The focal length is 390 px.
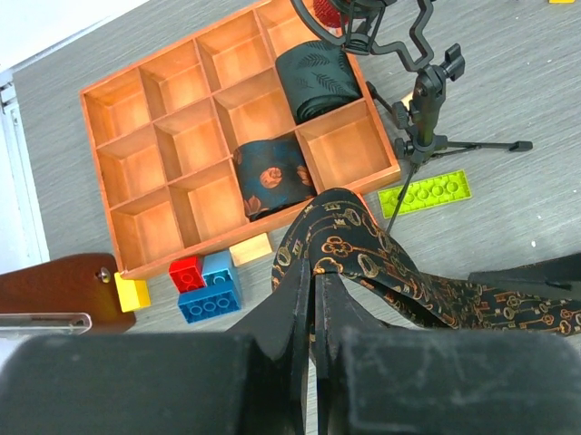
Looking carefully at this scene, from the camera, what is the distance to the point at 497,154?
1.374 ft

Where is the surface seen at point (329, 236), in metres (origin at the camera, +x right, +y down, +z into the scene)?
(0.014, 0.007, 0.143)

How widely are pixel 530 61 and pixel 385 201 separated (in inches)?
8.99

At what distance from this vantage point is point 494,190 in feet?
1.361

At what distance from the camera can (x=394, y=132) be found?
0.450 meters

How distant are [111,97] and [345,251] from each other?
1.699 ft

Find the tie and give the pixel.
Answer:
[346,249]

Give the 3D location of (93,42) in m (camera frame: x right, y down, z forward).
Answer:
(-0.291, -0.261, 0.602)

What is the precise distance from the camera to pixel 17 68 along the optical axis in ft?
2.105

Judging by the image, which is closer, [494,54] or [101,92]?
[494,54]

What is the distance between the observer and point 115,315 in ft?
1.610

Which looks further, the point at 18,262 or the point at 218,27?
the point at 18,262

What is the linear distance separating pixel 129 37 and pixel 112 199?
0.829 feet

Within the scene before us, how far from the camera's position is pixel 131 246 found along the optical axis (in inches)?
19.93

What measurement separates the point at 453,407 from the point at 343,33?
10.22 inches

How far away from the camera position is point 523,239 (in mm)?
400

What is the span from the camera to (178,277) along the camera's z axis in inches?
17.86

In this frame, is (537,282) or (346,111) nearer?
(537,282)
